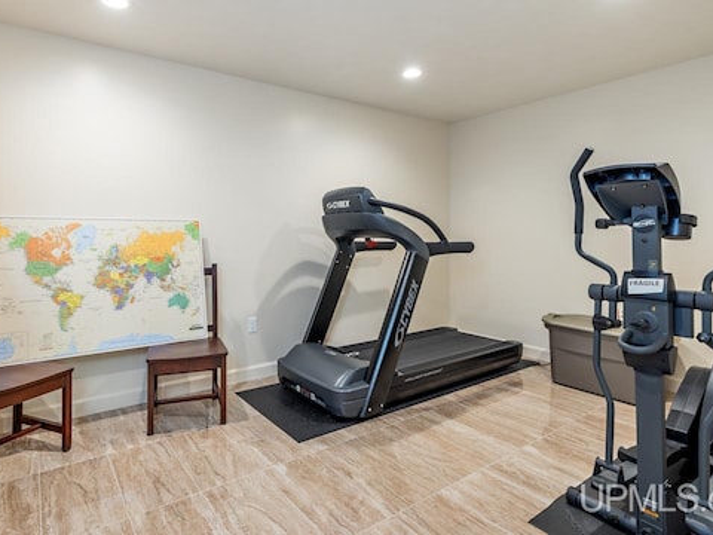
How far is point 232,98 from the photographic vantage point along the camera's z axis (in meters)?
3.28

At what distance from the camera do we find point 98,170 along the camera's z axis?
8.80ft

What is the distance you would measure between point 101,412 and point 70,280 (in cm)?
93

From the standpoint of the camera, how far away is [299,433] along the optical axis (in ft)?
8.50

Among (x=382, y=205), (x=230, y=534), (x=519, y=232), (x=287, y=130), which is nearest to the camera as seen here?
(x=230, y=534)

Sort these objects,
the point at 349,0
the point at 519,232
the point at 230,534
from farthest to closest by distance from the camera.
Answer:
1. the point at 519,232
2. the point at 349,0
3. the point at 230,534

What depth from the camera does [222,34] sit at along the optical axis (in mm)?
2616

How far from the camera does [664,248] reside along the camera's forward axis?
11.8 ft

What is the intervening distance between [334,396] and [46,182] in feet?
7.46

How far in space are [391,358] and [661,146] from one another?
8.88 feet

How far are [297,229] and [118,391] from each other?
1.88m

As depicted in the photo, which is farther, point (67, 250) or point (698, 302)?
point (67, 250)

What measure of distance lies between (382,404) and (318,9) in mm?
2443

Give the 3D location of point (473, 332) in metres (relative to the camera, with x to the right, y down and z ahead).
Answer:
(1.25, 0.71, 4.87)

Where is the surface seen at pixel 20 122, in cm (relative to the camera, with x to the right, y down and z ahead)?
(-206, -89, 240)

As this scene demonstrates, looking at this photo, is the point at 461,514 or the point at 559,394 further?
the point at 559,394

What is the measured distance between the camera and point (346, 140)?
4.04 meters

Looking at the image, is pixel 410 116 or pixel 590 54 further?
pixel 410 116

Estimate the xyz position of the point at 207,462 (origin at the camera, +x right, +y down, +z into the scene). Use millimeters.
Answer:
(-804, 1043, 2207)

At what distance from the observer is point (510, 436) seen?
2.69 metres

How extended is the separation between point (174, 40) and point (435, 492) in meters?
3.03

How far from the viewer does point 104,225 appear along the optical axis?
8.77 feet

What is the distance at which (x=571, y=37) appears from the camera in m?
2.92
